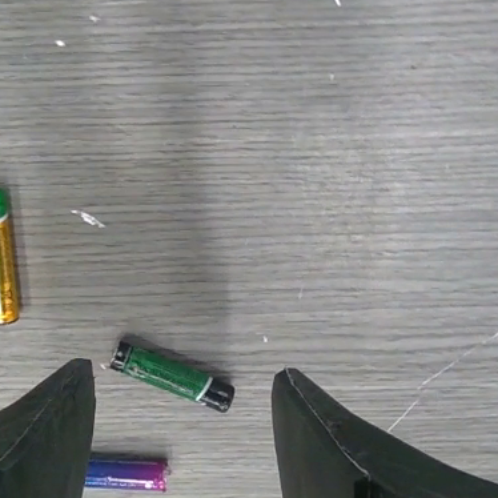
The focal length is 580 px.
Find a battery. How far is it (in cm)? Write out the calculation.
Position in the image: (137, 362)
Endpoints: (115, 354), (232, 400)
Size in the image = √((232 − 115)² + (400 − 354)²) = 126 px
Actual size ≈ 4.3 cm
Distance = focal length × actual size / size in the image = 580 × 4.3 / 126 = 19.8 cm
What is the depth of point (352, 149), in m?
0.175
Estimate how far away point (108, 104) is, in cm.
17.0
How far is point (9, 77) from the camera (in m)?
0.167
